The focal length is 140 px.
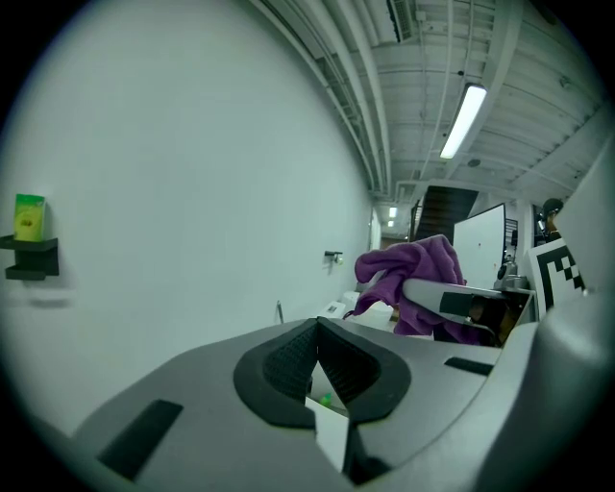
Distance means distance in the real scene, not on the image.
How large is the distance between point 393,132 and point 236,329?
2.929 m

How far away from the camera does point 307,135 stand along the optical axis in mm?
919

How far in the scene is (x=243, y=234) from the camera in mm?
617

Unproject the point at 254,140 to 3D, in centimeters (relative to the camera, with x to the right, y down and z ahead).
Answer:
(-27.3, -49.3, 56.7)

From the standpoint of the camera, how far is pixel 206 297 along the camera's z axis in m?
0.484

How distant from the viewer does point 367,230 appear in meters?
3.690

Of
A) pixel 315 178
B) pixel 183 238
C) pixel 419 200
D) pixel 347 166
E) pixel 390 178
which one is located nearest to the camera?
pixel 183 238

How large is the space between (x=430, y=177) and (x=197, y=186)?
3978mm

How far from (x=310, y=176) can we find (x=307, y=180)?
55 mm

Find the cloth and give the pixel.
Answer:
(413,274)

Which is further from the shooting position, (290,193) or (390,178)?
(390,178)

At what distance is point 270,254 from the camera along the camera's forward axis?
78.2 centimetres

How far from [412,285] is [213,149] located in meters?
0.685

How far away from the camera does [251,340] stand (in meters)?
0.073

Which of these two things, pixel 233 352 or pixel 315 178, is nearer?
pixel 233 352

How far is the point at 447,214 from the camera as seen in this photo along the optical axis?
9.876 ft

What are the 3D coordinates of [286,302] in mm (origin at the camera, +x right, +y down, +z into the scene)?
(-179, 390, 968)

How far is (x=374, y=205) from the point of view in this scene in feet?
13.675
